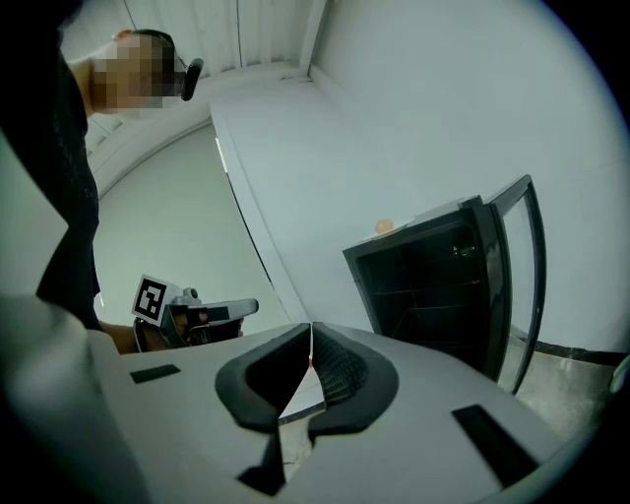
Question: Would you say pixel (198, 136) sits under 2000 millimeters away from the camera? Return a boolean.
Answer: True

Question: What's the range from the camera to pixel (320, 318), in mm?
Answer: Around 839 millimeters

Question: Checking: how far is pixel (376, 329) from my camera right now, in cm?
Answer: Around 46.8 centimeters

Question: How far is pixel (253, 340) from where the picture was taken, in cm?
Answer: Around 7.4 centimeters

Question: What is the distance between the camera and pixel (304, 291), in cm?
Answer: Around 83.7 centimeters

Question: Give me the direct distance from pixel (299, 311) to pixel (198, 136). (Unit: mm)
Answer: Around 1666 millimeters

